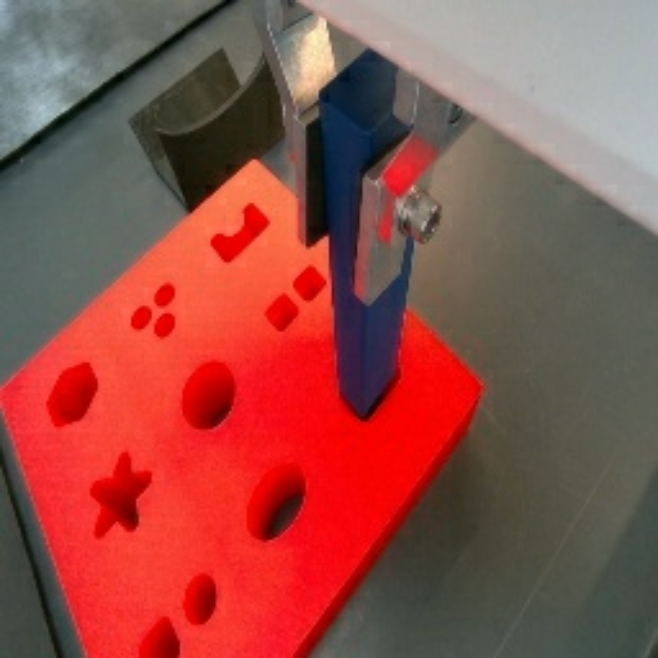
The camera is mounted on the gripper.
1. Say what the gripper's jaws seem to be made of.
The gripper's jaws seem to be made of metal.
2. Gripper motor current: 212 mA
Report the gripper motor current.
212 mA
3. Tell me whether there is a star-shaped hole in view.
Yes, there is.
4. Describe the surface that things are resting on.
A smooth grey surface
5. In this picture, how far from the camera is the spot at (155, 492) in cm?
23.2
